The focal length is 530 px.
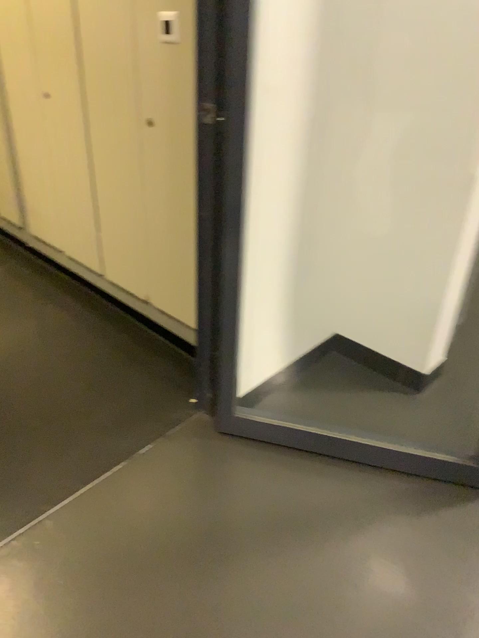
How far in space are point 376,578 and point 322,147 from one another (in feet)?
4.66

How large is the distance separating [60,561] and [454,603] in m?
1.09

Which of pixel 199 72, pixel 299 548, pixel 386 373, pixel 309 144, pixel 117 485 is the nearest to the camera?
pixel 199 72

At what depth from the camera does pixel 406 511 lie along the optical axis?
168 centimetres

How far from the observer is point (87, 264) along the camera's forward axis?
8.55 ft

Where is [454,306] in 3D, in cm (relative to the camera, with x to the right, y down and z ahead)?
(102, -3, 250)

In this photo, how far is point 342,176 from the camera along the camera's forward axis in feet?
6.78

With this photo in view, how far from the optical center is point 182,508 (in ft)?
5.45

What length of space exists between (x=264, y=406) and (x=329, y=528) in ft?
1.79

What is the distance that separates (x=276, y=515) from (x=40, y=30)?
211 centimetres

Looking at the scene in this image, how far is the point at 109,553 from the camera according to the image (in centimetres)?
152

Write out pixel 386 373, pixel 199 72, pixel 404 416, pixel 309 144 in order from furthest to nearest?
1. pixel 386 373
2. pixel 404 416
3. pixel 309 144
4. pixel 199 72

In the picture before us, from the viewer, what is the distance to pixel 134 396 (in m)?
2.12

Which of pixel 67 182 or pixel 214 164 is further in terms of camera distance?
pixel 67 182

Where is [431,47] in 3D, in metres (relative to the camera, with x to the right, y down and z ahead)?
(0.62, -0.85, 1.71)

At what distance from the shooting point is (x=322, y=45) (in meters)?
1.68

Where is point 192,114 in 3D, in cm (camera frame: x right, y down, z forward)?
(-14, -58, 155)

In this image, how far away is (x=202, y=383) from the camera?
77.5 inches

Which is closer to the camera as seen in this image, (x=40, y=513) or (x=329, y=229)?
(x=40, y=513)

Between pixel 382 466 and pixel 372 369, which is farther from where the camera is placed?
pixel 372 369

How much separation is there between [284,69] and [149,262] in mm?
952

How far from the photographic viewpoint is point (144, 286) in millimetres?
2307

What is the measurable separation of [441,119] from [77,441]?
5.49 feet
